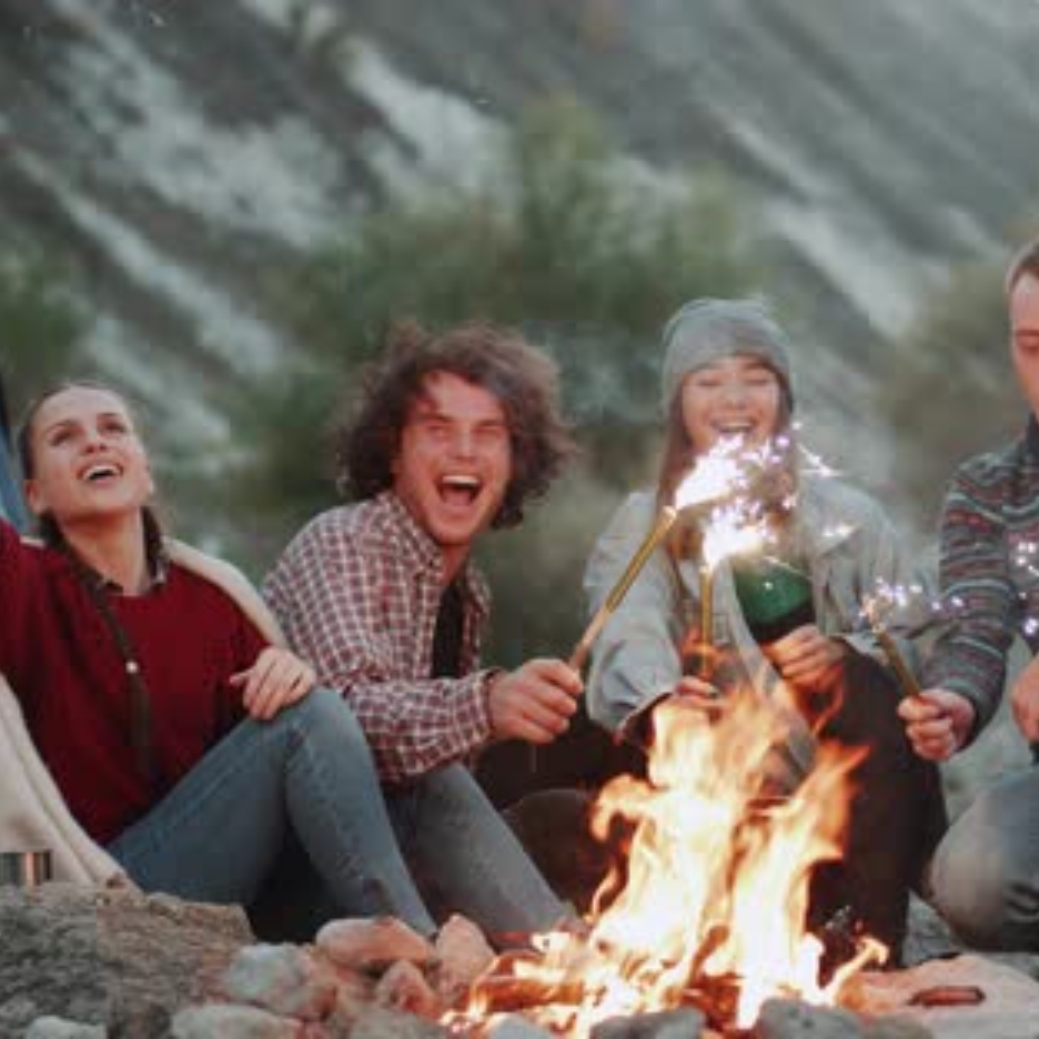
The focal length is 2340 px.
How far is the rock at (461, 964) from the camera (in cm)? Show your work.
Edges: (438, 988), (489, 942)
Real size: about 12.8 cm
Size in the image = sqrt((489 - 438)^2 + (988 - 942)^2) = 69 px
Distance from the camera = focal length * real size / size in the image = 2340 * 12.8 / 69 = 434.1 cm
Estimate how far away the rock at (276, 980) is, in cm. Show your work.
Edges: (225, 968), (332, 995)
Real size: about 19.0 cm
Size in the image = sqrt((332 - 225)^2 + (995 - 968)^2) = 110 px
Distance from the camera = focal length * real size / size in the image = 2340 * 19.0 / 110 = 404.2 cm
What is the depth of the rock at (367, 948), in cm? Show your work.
Edges: (315, 945), (432, 945)
Real size: about 21.3 cm
Size in the image = 432 - 315 = 117 px
Distance from the camera = focal length * real size / size in the image = 2340 * 21.3 / 117 = 426.0 cm
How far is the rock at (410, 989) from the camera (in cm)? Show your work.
Edges: (377, 985), (443, 1007)
Real size: about 12.4 cm
Size in the image = sqrt((443 - 377)^2 + (1007 - 985)^2) = 70 px
Distance from the camera = focal length * real size / size in the image = 2340 * 12.4 / 70 = 414.5 cm
